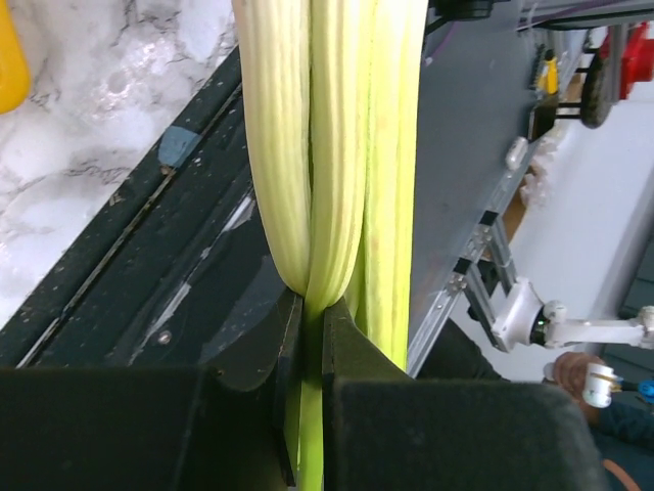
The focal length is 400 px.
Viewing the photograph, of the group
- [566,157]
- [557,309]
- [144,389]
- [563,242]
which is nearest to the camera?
[144,389]

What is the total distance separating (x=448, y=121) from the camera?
22.95 inches

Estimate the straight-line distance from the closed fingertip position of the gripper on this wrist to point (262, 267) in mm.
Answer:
266

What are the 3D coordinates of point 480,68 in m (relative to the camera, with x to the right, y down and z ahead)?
(0.230, -0.278, 0.606)

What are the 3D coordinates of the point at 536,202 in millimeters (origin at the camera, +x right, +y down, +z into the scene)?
(1248, -291, 2396)

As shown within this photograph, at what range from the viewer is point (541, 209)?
93.63 inches

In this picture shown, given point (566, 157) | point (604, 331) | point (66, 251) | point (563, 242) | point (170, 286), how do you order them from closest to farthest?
point (66, 251) → point (170, 286) → point (604, 331) → point (563, 242) → point (566, 157)

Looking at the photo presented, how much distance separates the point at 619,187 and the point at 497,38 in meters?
2.082

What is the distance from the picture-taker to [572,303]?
204.4 centimetres

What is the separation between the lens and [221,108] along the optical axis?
333mm

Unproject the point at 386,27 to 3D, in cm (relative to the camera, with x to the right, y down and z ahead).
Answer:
(1.5, -6.0, 10.7)

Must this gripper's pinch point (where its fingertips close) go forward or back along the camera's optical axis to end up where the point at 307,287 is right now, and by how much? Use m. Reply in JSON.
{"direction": "back", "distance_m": 0.025}

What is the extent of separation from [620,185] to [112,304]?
2633 mm

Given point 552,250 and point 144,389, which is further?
point 552,250

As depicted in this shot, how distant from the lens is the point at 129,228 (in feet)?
1.001

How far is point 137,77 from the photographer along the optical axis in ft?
0.914

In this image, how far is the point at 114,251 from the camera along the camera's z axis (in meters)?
0.302

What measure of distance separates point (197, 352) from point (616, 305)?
7.141 feet

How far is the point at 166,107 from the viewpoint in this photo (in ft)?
0.979

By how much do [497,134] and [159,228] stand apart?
0.614 m

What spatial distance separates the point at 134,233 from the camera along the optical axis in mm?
309

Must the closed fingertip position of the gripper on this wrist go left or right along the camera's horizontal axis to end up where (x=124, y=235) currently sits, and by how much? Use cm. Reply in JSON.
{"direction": "left", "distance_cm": 15.1}

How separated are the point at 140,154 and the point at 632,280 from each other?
2325 millimetres

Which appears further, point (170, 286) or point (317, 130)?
point (170, 286)

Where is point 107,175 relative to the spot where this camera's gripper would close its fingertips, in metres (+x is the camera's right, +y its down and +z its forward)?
(-0.152, -0.072, 0.133)

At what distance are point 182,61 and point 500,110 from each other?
0.579m

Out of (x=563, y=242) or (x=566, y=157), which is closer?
(x=563, y=242)
